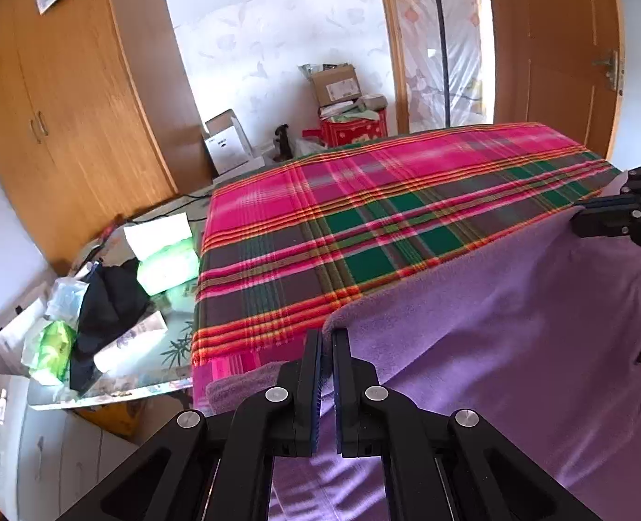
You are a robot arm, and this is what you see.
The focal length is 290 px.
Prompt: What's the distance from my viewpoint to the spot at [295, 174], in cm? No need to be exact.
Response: Approximately 42 cm

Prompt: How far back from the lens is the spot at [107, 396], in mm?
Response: Approximately 328 mm

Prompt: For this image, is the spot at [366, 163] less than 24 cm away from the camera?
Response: No

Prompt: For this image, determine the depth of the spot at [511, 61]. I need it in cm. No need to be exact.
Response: Approximately 111 cm

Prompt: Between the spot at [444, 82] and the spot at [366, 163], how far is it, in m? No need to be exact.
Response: Approximately 1.58 m

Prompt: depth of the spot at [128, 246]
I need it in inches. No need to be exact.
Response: Approximately 25 in

